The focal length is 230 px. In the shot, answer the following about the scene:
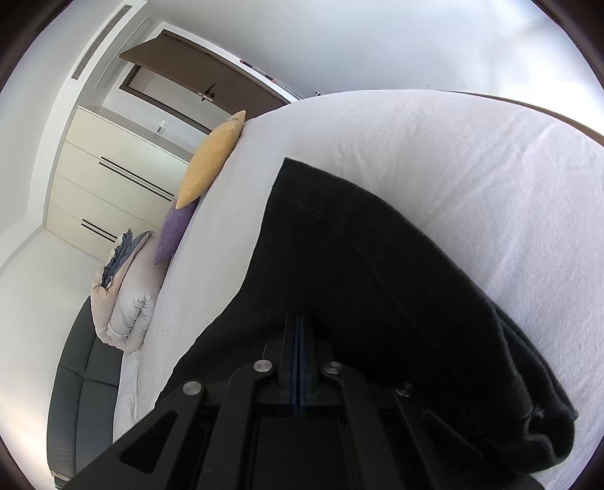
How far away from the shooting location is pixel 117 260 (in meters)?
0.998

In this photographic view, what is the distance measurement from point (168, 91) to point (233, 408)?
330.7 cm

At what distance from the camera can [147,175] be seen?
6.980ft

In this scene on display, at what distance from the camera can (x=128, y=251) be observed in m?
1.070

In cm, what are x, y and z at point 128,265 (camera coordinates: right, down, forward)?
(-93.4, 3.1, 99.9)

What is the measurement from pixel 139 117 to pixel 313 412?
10.790 ft

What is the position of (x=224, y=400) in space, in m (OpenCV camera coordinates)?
(-0.026, 0.046, 0.063)

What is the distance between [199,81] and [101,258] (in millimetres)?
2336

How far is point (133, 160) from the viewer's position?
1.957 meters

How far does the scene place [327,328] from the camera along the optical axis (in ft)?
0.410

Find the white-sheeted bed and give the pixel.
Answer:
[472,169]

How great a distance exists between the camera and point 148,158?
6.690 feet

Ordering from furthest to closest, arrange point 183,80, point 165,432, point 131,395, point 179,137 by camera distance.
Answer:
1. point 179,137
2. point 183,80
3. point 131,395
4. point 165,432

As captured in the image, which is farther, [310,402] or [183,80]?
[183,80]

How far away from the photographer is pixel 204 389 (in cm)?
7.1

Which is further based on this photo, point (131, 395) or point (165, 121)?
point (165, 121)

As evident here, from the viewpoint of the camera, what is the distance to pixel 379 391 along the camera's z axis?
73 millimetres

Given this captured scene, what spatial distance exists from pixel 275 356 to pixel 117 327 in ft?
4.418
